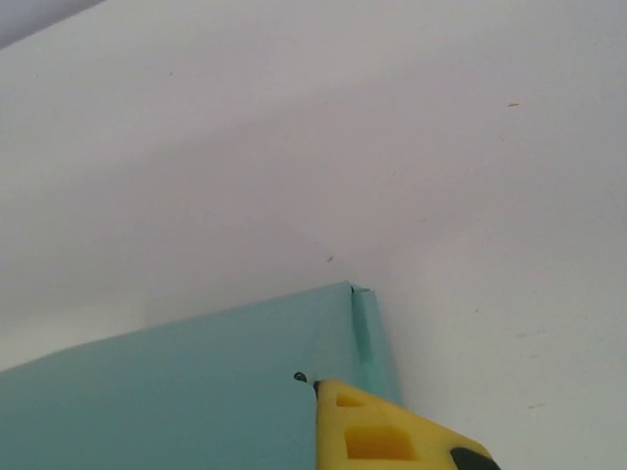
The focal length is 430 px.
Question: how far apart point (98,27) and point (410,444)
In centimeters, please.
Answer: 40.9 cm

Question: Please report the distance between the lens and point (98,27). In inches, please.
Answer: 14.2 in

